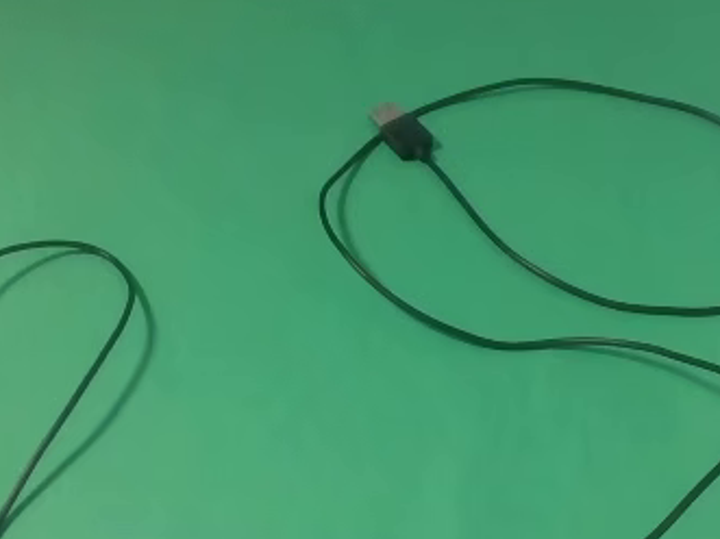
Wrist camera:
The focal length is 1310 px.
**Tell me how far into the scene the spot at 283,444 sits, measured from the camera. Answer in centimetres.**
I'd say 43.4 cm.

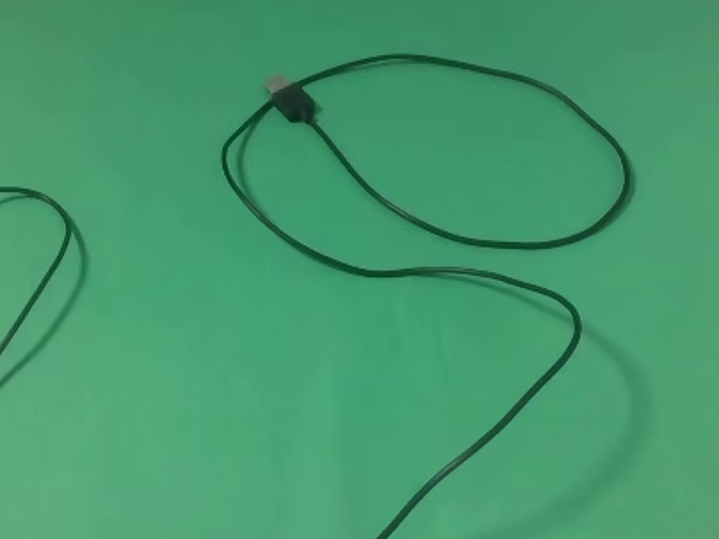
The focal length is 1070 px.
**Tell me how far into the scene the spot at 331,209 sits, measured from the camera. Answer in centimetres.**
I'd say 47.8 cm.

